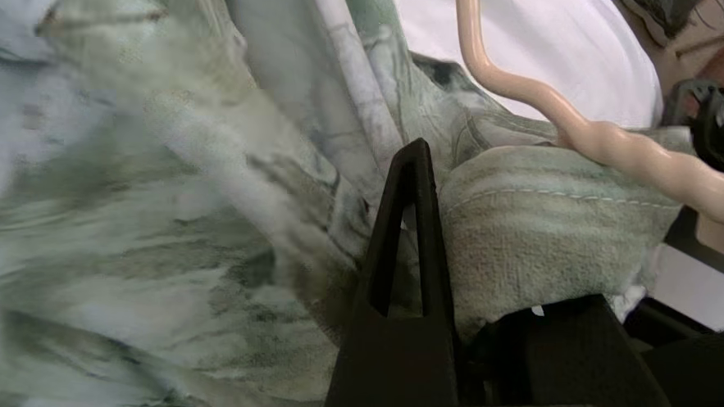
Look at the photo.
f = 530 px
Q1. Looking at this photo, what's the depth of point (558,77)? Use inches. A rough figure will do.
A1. About 16 inches.

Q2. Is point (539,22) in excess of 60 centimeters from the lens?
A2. no

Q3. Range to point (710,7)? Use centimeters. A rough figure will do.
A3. Somewhere near 176 centimeters.

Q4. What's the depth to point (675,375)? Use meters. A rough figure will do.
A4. 0.27 meters from the camera.

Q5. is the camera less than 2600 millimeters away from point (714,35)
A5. yes

